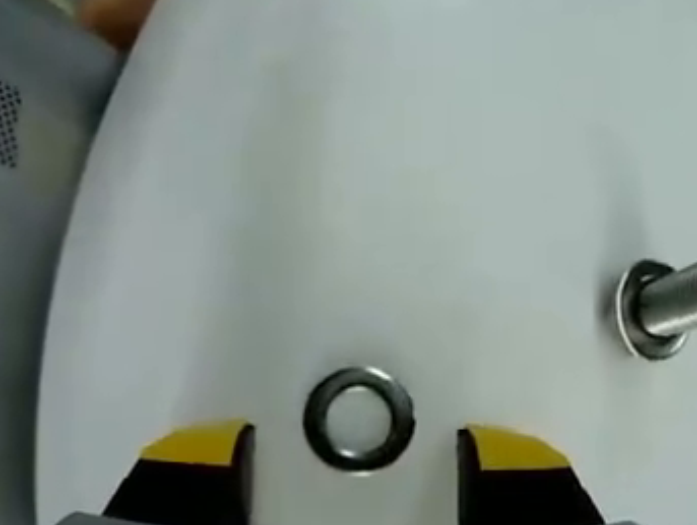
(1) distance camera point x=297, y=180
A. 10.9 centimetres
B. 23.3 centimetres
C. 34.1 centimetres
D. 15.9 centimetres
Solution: D. 15.9 centimetres
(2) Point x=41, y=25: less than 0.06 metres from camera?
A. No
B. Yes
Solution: A. No
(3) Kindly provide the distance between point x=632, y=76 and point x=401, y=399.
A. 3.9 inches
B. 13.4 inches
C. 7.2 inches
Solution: C. 7.2 inches
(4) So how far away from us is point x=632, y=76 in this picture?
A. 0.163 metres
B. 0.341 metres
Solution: A. 0.163 metres
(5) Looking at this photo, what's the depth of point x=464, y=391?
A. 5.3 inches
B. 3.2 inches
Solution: A. 5.3 inches
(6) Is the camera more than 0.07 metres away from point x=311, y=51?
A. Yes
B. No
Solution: A. Yes
